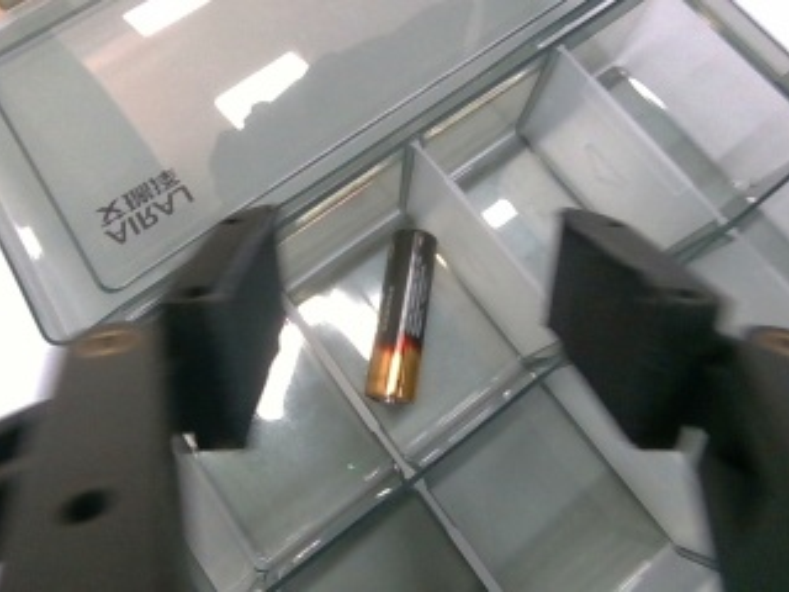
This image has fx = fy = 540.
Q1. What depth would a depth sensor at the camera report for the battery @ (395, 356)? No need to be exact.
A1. 0.14 m

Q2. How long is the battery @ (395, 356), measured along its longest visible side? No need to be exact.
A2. 0.05 m

